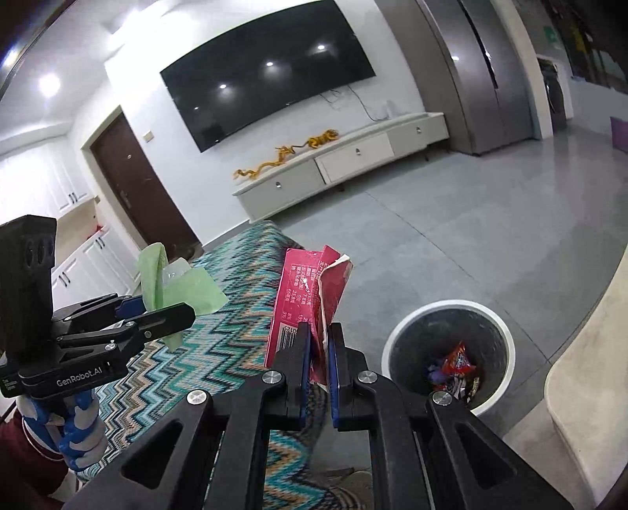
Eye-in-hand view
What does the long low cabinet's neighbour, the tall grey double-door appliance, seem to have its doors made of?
Its doors seem to be made of metal.
How far from the camera would you say pixel <502, 158> is?
1.32 metres
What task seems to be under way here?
Throwing away rubbish
So how far is the white-rimmed trash bin at <506, 334> from the torn red packet at <306, 298>?
0.40 metres
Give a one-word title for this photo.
Tidying
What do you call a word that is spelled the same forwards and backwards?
A palindrome
How much farther than the torn red packet at <306, 298> is the white-rimmed trash bin at <506, 334> from the camera?
0.20 metres
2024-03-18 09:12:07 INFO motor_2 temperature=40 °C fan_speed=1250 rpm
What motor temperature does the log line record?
40 °C
